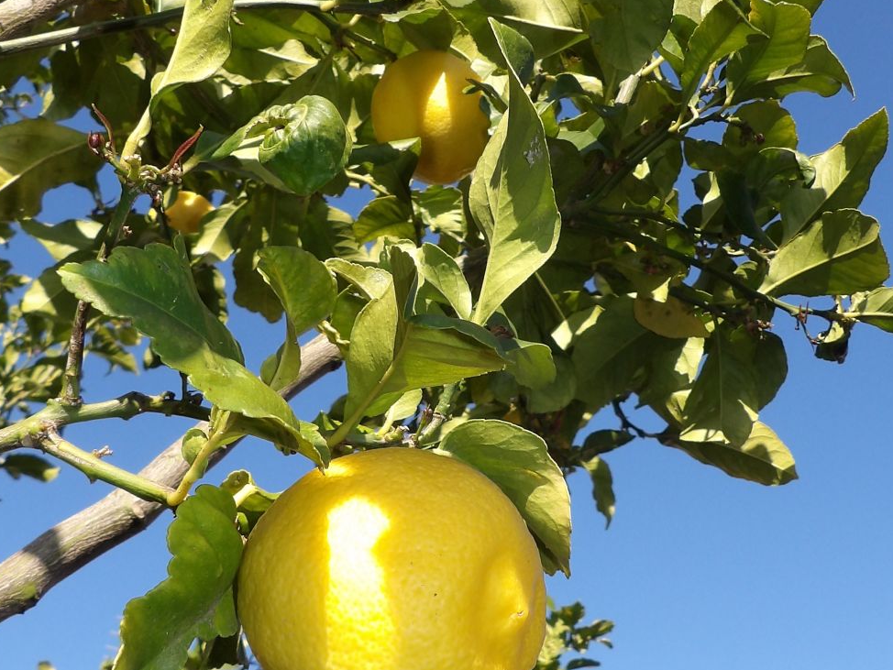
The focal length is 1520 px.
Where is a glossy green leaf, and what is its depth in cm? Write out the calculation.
Pixel: (514, 196)
Edges: (483, 322), (519, 38)
Size in pixels = sqrt((519 - 483)**2 + (322 - 38)**2) = 286 px
True size ~ 7.7 cm
Distance from the camera = focal length * true size / size in pixels = 1520 * 7.7 / 286 = 40.9 cm
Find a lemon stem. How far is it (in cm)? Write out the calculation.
Pixel: (201, 460)
Edges: (170, 508), (228, 414)
Size in pixels = sqrt((228 - 170)**2 + (508 - 414)**2) = 110 px
True size ~ 3.0 cm
Distance from the camera = focal length * true size / size in pixels = 1520 * 3.0 / 110 = 41.5 cm
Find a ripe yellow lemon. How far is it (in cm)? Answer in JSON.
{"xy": [393, 599], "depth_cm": 39.9}
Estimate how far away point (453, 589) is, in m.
0.40
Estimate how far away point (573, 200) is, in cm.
58.9
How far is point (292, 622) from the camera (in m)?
0.40
